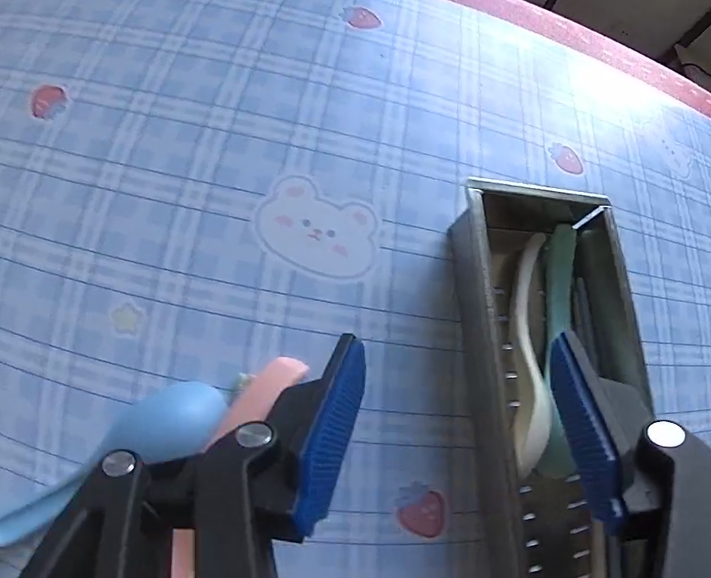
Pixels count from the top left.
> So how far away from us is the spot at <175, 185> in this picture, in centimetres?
About 23.7 centimetres.
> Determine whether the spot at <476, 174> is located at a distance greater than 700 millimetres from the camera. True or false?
False
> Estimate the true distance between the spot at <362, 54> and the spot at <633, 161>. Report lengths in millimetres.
It's about 234 millimetres.
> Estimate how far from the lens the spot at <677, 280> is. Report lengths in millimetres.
Depth: 298 millimetres.
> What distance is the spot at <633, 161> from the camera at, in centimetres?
It's about 32.6 centimetres away.
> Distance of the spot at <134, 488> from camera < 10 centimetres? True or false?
True
